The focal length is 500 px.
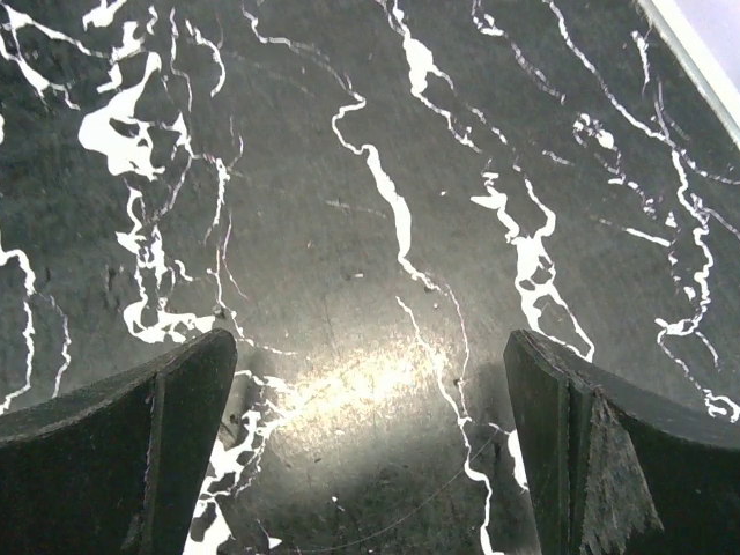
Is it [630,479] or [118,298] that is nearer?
[630,479]

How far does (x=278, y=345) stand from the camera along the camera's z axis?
0.175 metres

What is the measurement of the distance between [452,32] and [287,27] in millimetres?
72

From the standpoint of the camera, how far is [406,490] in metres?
0.160

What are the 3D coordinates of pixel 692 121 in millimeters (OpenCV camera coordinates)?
(136, -66, 204)

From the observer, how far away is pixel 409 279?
18.2cm

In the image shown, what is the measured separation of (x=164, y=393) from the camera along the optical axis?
0.105 meters

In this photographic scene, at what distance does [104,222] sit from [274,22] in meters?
0.110

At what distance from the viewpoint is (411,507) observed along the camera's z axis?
6.23 inches

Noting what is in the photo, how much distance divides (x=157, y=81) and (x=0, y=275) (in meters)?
0.095

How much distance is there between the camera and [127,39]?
21.5 centimetres

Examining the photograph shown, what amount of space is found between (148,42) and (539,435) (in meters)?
0.215

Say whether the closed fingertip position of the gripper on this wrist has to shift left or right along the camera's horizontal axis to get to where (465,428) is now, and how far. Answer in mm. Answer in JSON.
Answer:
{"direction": "right", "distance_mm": 32}

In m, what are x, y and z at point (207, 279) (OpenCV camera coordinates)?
(-0.058, 0.001, 0.182)

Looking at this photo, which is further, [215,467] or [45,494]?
[215,467]

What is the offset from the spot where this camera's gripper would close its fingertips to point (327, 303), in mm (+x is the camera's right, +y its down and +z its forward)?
(-14, -9, 30)

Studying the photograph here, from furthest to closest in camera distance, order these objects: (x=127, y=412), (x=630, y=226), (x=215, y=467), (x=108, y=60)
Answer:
(x=108, y=60) → (x=630, y=226) → (x=215, y=467) → (x=127, y=412)

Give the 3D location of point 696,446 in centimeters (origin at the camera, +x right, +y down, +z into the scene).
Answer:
(4.0, 2.1, 5.9)

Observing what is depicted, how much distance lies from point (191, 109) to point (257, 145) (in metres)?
0.032

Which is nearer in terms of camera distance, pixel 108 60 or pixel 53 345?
pixel 53 345

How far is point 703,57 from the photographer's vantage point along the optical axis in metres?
0.237

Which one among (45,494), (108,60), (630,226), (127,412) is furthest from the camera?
(108,60)

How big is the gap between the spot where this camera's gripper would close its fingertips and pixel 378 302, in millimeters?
32

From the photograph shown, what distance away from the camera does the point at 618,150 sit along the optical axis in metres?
0.199

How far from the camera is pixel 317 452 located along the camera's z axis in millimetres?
164

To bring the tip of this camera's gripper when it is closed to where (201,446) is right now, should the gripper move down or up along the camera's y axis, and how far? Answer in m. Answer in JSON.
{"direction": "down", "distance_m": 0.023}

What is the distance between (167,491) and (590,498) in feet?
0.276
